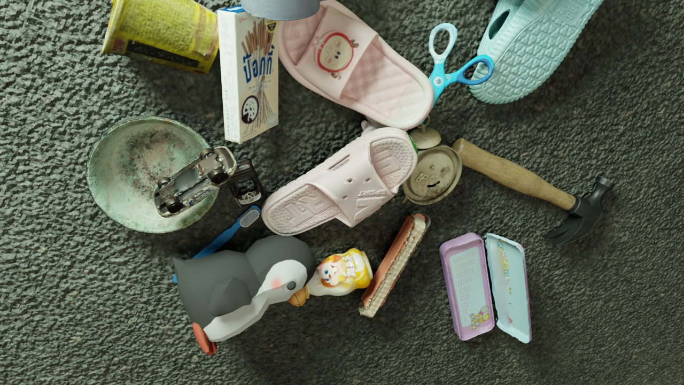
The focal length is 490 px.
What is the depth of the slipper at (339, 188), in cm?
65.2
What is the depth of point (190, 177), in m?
0.58
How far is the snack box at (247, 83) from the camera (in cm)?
57.4
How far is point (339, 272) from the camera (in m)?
0.71
